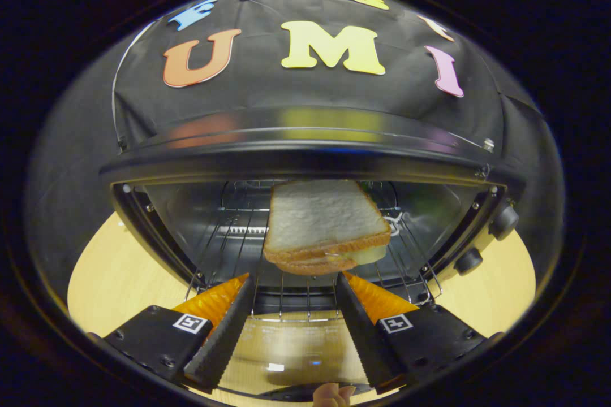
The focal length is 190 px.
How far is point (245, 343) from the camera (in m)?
0.148
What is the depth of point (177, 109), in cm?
45.7
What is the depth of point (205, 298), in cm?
9.8
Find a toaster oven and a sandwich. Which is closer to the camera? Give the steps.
Toaster oven: at (304, 152), depth ~ 6.1 cm
Sandwich: at (323, 226), depth ~ 14.9 cm
Compare the depths: 6.1 < 14.9
Answer: toaster oven
